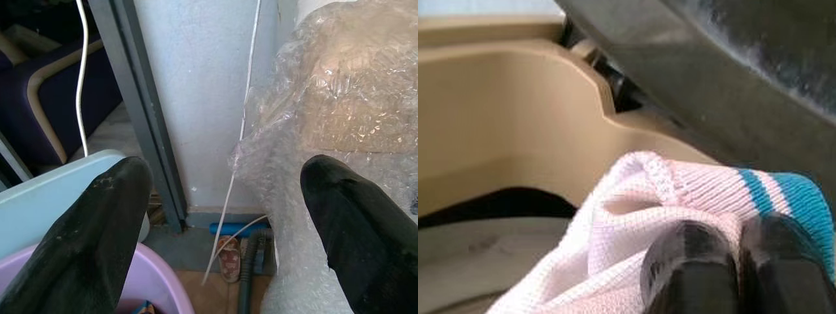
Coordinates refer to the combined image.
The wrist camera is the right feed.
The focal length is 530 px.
[request] depth check: the spot at pixel 544,296 beyond the spot at pixel 768,31?
[reply] no
[request] depth check: the spot at pixel 816,129 beyond the spot at pixel 791,181?
[reply] yes
[request] depth check: the spot at pixel 683,254 beyond the spot at pixel 531,66?
[reply] no
[request] What is the distance between the camera and the spot at pixel 440,205, in inches?
[reply] 12.6 in
